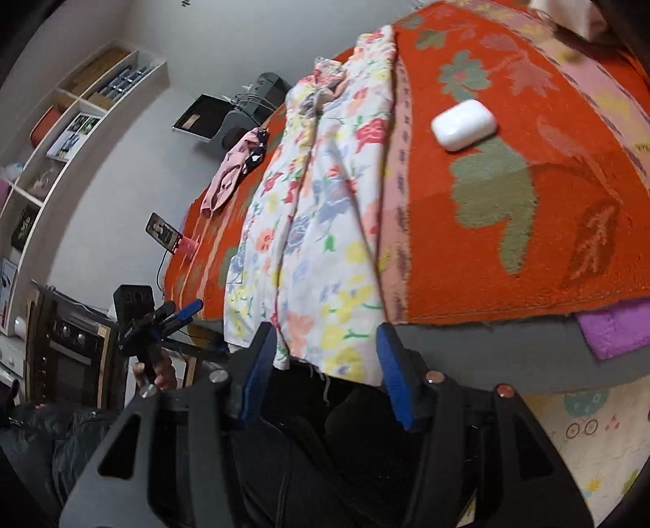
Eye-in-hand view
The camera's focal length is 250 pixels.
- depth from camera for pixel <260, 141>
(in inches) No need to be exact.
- About 21 inches from the camera.
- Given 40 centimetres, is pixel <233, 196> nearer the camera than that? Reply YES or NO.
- NO.
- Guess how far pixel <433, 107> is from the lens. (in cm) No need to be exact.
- The depth is 17 centimetres.
